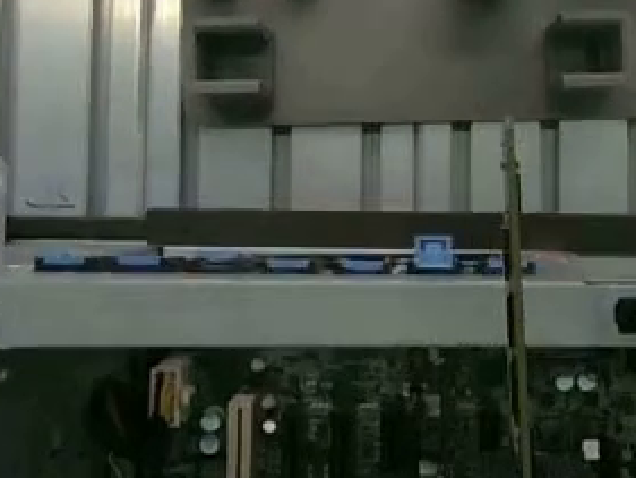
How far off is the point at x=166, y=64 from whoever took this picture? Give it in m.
0.405
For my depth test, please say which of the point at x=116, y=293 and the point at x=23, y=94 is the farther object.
point at x=23, y=94
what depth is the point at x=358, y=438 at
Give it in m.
0.383
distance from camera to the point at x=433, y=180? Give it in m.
0.395
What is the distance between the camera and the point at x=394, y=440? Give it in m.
0.381
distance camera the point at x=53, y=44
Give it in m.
0.409
